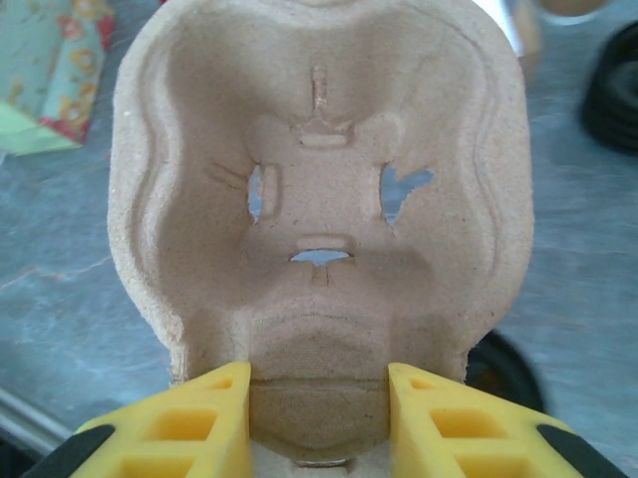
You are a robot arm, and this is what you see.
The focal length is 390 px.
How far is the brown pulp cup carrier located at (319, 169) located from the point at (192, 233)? Approximately 54 millimeters.
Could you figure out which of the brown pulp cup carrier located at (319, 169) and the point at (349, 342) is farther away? It's the brown pulp cup carrier located at (319, 169).
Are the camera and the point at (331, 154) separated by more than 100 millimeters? Yes.
